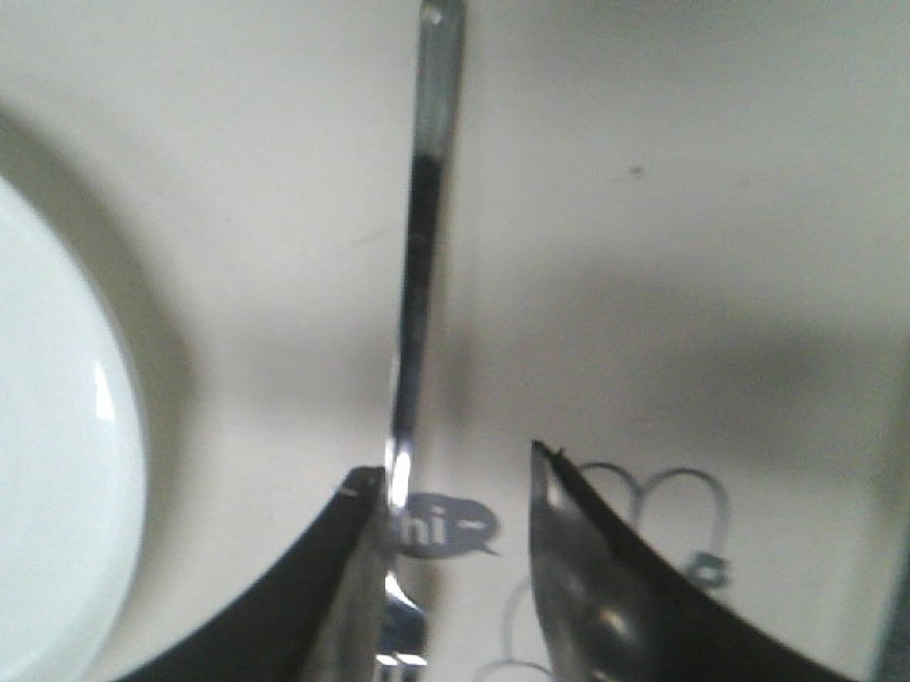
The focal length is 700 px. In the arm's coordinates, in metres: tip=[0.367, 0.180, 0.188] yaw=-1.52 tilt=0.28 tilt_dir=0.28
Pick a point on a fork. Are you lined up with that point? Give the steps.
Fork: at (403, 640)
Spot straight below the gripper: (481, 427)
Offset right in the picture: about -0.022 m
Offset up in the picture: about -0.057 m
Picture right, in the arm's axes = (cos(yaw), sin(yaw)) = (cos(-1.52), sin(-1.52)) = (0.051, -0.999)
Picture up, in the arm's axes = (-sin(yaw), cos(yaw)) = (0.999, 0.051)
Move = offset right * picture right + offset up * picture up = -0.022 * (0.051, -0.999) + (-0.057) * (0.999, 0.051) = (-0.058, 0.019) m
Target = tip + move = (0.367, 0.180) + (-0.058, 0.019) = (0.309, 0.199) m
Length of the move = sqrt((-0.058)^2 + 0.019^2) = 0.061 m
Lined up (within 0.02 m)? 0.061 >= 0.02, so no
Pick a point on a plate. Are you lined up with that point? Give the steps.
Plate: at (71, 429)
Spot straight below the gripper: (481, 427)
Offset right in the picture: about -0.100 m
Offset up in the picture: about 0.004 m
Picture right, in the arm's axes = (cos(yaw), sin(yaw)) = (cos(-1.52), sin(-1.52)) = (0.051, -0.999)
Picture up, in the arm's axes = (-sin(yaw), cos(yaw)) = (0.999, 0.051)
Move = offset right * picture right + offset up * picture up = -0.100 * (0.051, -0.999) + 0.004 * (0.999, 0.051) = (-0.001, 0.100) m
Target = tip + move = (0.367, 0.180) + (-0.001, 0.100) = (0.366, 0.280) m
Length of the move = sqrt((-0.001)^2 + 0.100^2) = 0.100 m
Lined up (within 0.02 m)? 0.100 >= 0.02, so no
